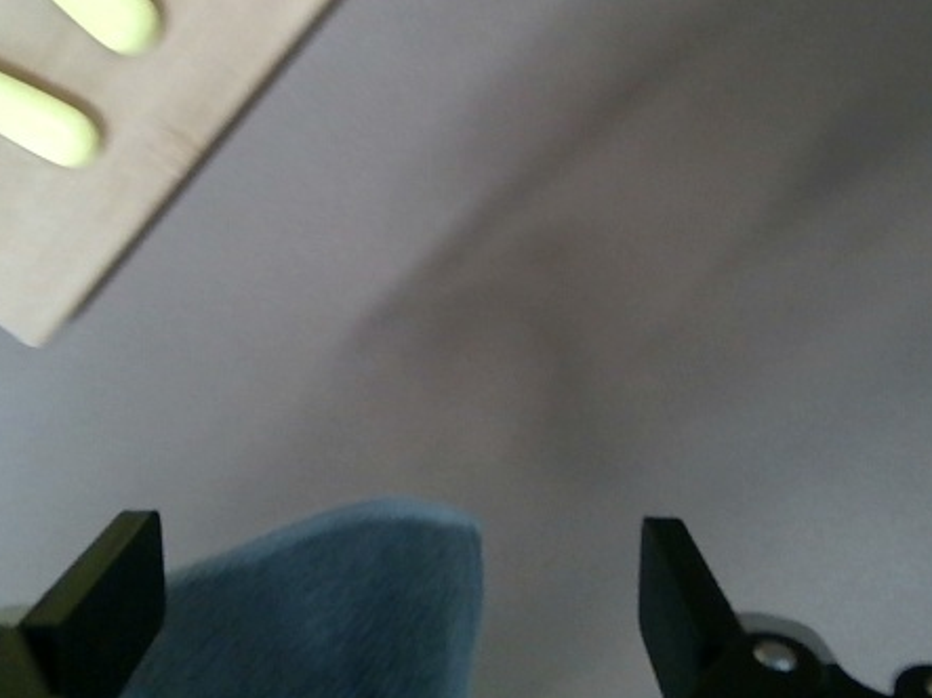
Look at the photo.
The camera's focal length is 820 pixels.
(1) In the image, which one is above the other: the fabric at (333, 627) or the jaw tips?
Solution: In the image, the jaw tips are above the fabric at (333, 627).
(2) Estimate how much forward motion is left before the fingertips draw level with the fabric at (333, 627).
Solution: Roughly 5 mm.
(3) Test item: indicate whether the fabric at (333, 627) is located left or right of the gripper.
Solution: I'd say left.
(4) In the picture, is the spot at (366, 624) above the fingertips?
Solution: No.
